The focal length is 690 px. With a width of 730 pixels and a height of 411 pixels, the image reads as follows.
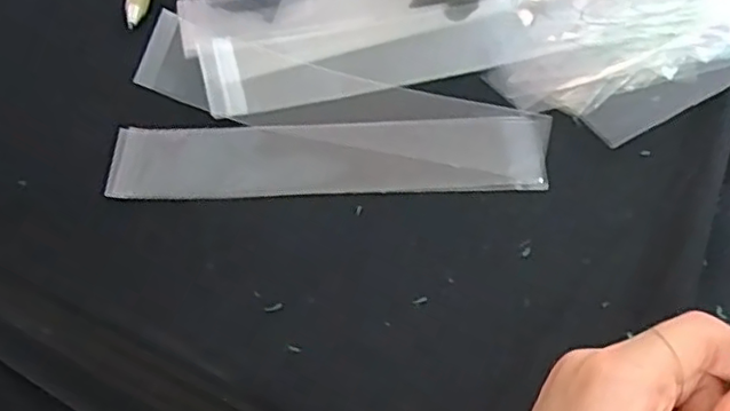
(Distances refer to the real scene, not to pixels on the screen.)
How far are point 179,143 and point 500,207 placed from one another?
0.151 metres

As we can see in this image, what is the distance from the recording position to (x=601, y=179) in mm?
304

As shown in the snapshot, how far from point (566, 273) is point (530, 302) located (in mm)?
21

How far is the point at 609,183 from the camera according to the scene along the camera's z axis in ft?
0.991

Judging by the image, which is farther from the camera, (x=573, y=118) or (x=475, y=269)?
(x=573, y=118)

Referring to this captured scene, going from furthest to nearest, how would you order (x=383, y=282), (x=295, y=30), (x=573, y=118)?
(x=295, y=30) → (x=573, y=118) → (x=383, y=282)

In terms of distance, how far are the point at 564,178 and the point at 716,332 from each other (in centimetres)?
12.2

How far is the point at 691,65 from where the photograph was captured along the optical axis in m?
0.342

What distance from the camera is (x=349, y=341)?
266 mm

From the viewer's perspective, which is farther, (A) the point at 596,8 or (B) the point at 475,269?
(A) the point at 596,8

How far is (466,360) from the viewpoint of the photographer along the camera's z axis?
257 mm

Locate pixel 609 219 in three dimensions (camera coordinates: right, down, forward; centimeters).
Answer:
(10.5, 0.6, 29.1)

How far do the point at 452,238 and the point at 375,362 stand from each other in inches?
2.60

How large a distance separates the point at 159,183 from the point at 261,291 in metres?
0.073

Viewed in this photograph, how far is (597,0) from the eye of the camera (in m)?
0.363

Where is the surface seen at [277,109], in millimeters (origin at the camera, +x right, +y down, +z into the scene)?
(-40, -44, 342)

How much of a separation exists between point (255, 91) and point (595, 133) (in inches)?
6.39

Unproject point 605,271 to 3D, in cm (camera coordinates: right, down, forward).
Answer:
(9.9, 2.7, 27.6)

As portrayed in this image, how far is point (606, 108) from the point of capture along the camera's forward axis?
0.330m

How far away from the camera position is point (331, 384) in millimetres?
256

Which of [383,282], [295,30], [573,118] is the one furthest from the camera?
[295,30]

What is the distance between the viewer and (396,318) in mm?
269

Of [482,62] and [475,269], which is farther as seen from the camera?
[482,62]
